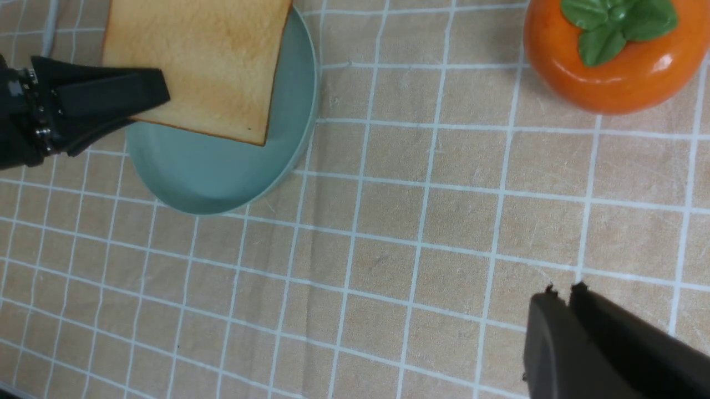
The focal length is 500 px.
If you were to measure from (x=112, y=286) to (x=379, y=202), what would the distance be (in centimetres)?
27.0

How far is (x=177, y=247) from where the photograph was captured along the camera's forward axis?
43.2 cm

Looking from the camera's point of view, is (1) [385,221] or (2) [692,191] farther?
(1) [385,221]

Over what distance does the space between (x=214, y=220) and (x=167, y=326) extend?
102 millimetres

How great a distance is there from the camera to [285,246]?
1.274 ft

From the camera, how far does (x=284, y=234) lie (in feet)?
1.279

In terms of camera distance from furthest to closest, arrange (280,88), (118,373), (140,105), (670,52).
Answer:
(118,373) > (280,88) > (140,105) > (670,52)

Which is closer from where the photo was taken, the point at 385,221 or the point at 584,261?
the point at 584,261

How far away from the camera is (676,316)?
272 millimetres

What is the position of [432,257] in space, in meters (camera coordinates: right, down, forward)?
(0.045, 0.033, 0.336)

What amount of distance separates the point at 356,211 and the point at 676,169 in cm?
19.9

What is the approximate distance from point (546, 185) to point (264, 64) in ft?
0.652

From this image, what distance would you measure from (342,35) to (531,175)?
0.590ft

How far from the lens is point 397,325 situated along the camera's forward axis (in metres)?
0.342

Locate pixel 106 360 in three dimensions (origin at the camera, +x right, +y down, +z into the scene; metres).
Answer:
(-0.236, 0.138, 0.460)

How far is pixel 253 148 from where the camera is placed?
399mm

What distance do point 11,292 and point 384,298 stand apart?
0.424 m

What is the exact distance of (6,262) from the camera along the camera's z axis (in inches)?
21.20

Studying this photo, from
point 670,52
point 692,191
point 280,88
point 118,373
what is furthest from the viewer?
point 118,373

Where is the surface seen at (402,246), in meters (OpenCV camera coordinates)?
(0.025, 0.026, 0.347)

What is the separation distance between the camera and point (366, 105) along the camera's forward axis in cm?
37.0

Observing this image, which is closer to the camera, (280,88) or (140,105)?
(140,105)

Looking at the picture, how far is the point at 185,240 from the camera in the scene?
430 millimetres
